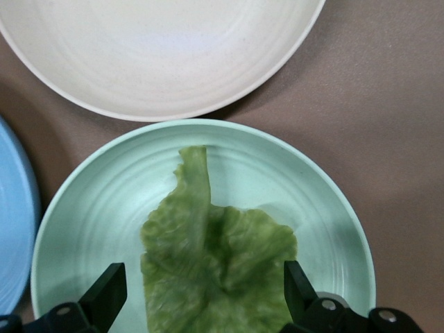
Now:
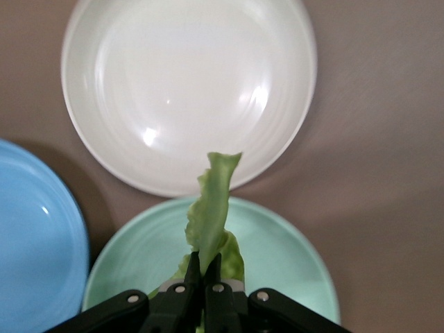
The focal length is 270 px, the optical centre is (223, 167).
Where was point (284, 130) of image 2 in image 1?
[295, 22]
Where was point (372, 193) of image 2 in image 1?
[420, 117]
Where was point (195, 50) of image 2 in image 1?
out of view
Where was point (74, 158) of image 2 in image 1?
[17, 87]
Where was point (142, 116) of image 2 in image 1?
[100, 21]
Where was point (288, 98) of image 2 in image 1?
out of view
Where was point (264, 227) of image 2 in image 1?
[270, 164]
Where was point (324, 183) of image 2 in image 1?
[351, 105]
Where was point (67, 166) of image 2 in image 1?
[9, 98]
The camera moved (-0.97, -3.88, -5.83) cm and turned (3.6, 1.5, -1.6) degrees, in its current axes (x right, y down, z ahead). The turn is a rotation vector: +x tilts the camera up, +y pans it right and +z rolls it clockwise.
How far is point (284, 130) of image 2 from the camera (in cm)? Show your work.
In image 1: (295, 22)
Lens distortion: small
Corrected for the turn = (295, 22) rotated by (-3.6, -1.5, 1.6) degrees = (289, 46)
Disparity in y = 46 − 130 = -84 px
Pixels from centre = 46 − 167 = -121 px
Depth = (focal length × move down − pixels from centre × move ahead) ÷ disparity = (270 × (-3.88) − (-121) × (-5.83)) ÷ (-84) = (-1047.6 − 705.43) ÷ (-84) = -1753.03 ÷ (-84) = 20.9 cm
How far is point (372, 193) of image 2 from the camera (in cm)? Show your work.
In image 1: (420, 117)
Lens distortion: small
Corrected for the turn = (420, 117) rotated by (-3.6, -1.5, 1.6) degrees = (409, 140)
Disparity in y = 140 − 193 = -53 px
Pixels from centre = 140 − 167 = -27 px
Depth = (focal length × move down − pixels from centre × move ahead) ÷ disparity = (270 × (-3.88) − (-27) × (-5.83)) ÷ (-53) = (-1047.6 − 157.41) ÷ (-53) = -1205.01 ÷ (-53) = 22.7 cm
